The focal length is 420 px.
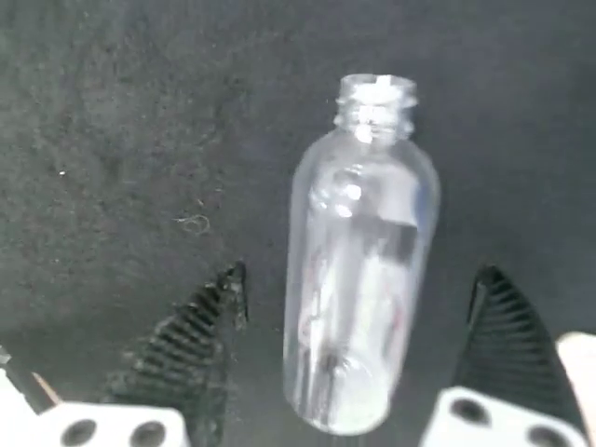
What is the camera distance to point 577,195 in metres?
0.141

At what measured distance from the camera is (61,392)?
0.189 meters

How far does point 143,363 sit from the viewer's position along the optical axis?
0.302 feet

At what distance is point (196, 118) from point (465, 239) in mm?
101

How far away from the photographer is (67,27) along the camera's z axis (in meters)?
0.124

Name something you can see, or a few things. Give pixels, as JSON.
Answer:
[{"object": "uncapped bottle", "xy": [361, 233]}]

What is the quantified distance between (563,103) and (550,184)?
0.087ft

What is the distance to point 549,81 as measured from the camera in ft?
0.415

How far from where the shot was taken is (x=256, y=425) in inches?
7.64

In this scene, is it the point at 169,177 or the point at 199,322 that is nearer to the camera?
the point at 199,322

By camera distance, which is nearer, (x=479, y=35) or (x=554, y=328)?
(x=479, y=35)

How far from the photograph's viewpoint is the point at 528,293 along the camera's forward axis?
0.520ft

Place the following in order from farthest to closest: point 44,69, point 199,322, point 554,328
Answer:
point 554,328 > point 44,69 > point 199,322

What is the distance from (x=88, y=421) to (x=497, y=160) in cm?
13.2

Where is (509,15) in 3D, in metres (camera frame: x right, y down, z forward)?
(0.061, -0.058, 0.120)

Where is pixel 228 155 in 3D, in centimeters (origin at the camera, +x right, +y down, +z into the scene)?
(-2.1, -2.1, 13.9)

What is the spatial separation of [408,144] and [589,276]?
8.7 centimetres

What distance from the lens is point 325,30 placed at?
4.82 inches
